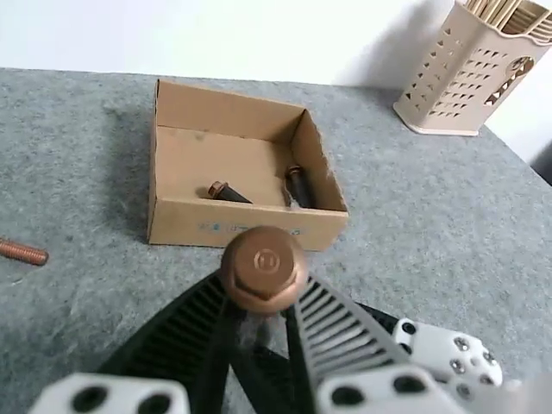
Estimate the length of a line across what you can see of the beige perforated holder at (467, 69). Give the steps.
True span ≈ 15.3 cm
Opposite edges: (436, 133), (498, 31)
Span in the image = √((498 − 436)² + (133 − 31)²) = 119 px
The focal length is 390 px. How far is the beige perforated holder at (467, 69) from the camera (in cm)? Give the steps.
Distance from the camera = focal length × true span / span in the image = 390 × 15.3 / 119 = 50.1 cm
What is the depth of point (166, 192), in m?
0.337
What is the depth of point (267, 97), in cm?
50.3
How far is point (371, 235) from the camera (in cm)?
38.5
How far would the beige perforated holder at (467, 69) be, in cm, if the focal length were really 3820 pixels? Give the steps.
Distance from the camera = focal length × true span / span in the image = 3820 × 15.3 / 119 = 491.1 cm
